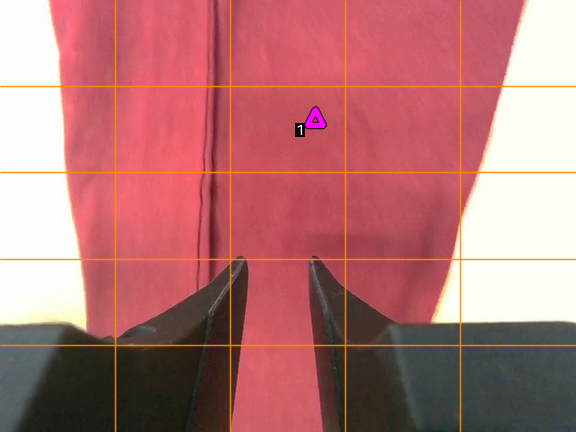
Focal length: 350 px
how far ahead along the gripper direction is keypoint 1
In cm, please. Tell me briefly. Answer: Roughly 6.4 cm.
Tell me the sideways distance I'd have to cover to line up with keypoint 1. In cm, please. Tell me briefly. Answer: Probably 1.8 cm right.
